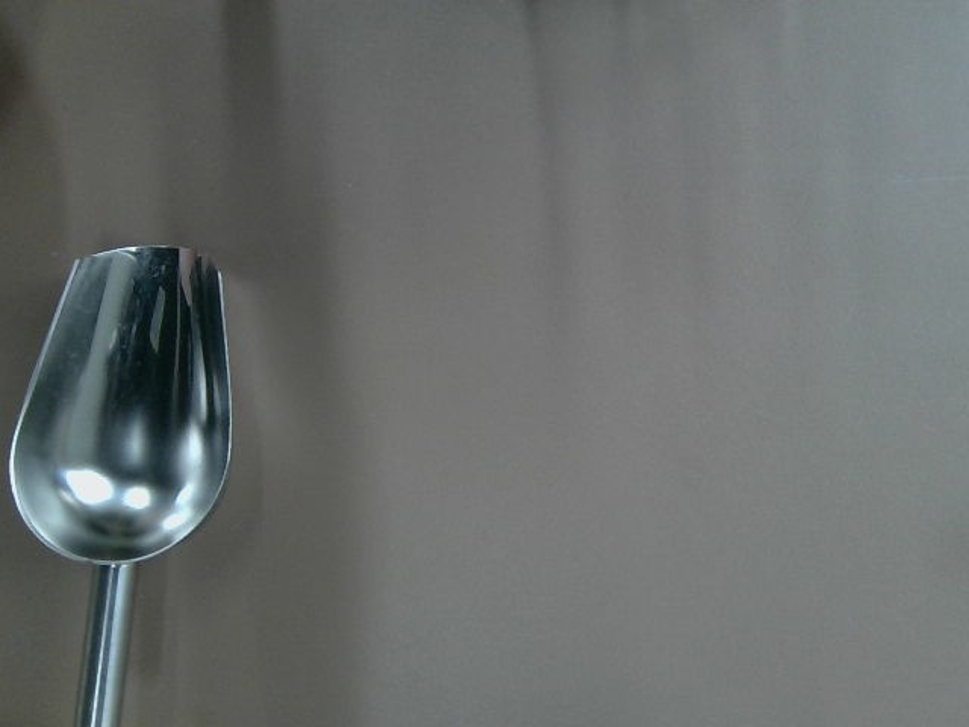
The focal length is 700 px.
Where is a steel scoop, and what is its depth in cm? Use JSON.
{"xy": [129, 409], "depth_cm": 31.1}
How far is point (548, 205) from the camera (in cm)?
34.5
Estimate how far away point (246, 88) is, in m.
0.344
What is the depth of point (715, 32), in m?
0.342
